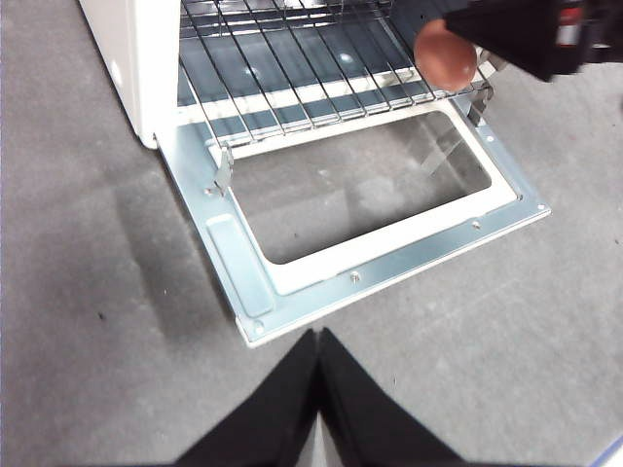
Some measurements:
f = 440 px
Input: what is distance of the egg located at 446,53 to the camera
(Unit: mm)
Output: 316mm
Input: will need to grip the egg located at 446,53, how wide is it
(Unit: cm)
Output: 5.2cm
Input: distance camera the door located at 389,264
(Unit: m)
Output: 0.330m
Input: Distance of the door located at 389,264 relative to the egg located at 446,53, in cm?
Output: 15.6cm
